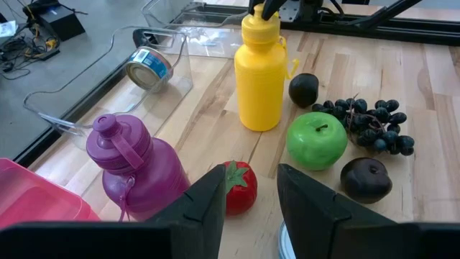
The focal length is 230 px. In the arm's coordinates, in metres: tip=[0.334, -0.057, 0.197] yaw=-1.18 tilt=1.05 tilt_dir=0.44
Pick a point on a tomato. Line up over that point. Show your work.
Tomato: pixel (237, 188)
Going straight down, the gripper lands: below the picture
Offset right in the picture: about -0.016 m
Offset up in the picture: about 0.071 m
Picture right, in the arm's axes = (cos(yaw), sin(yaw)) = (cos(-1.18), sin(-1.18)) = (0.381, -0.925)
Picture up, in the arm's axes = (-sin(yaw), cos(yaw)) = (0.925, 0.381)
Move = offset right * picture right + offset up * picture up = -0.016 * (0.381, -0.925) + 0.071 * (0.925, 0.381) = (0.060, 0.042) m
New position = tip + move = (0.334, -0.057) + (0.060, 0.042) = (0.394, -0.015) m
Length of the move = sqrt(0.060^2 + 0.042^2) = 0.073 m
Lined up to begin with (within 0.02 m)? 0.073 >= 0.02, so no
